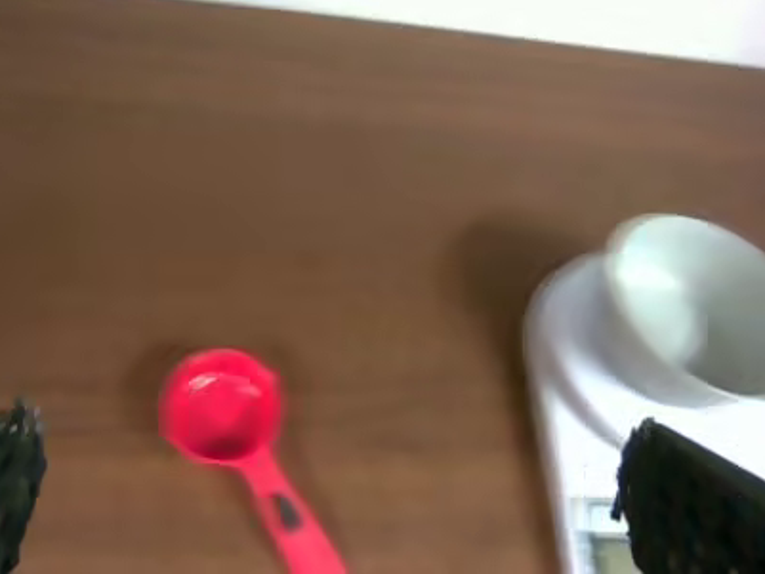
**15 cm forward along the gripper axis — would that still leave it short of the scale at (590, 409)?
1. No 2. Yes**
2.

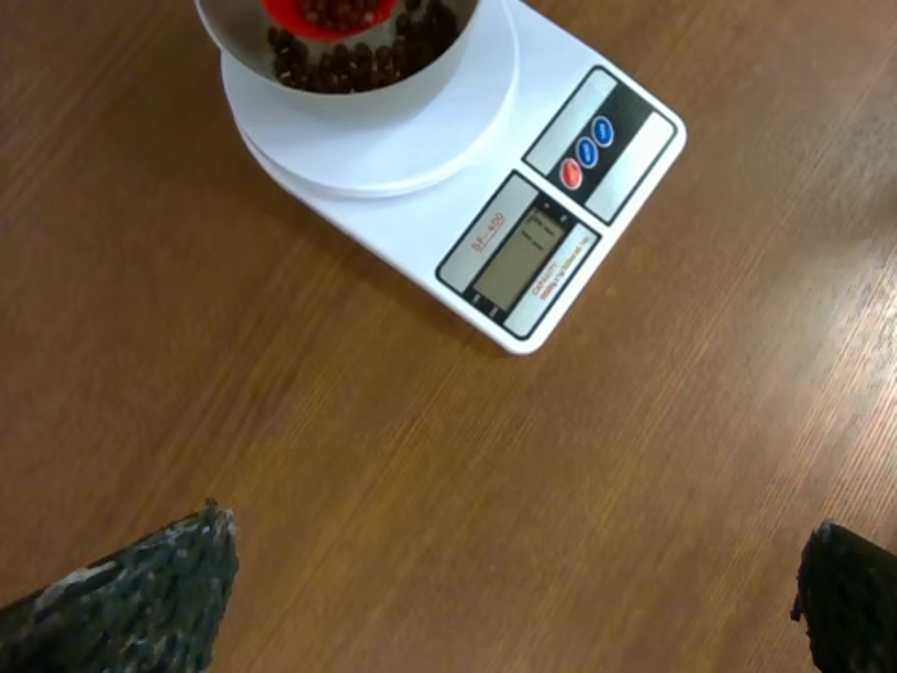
**40 cm forward along the gripper axis — would that still leave it short of the scale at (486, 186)?
1. Yes 2. No**
2.

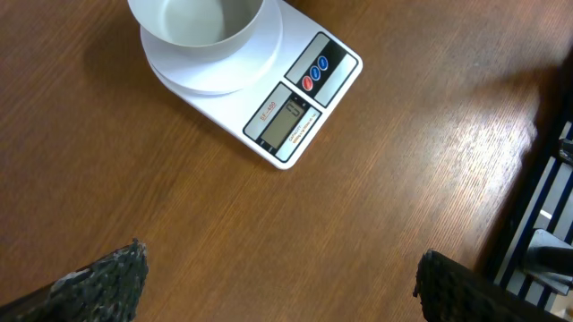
**10 cm forward along the gripper axis — would that still leave it short of the blue TARE button at (315, 72)?
1. Yes 2. No**
1.

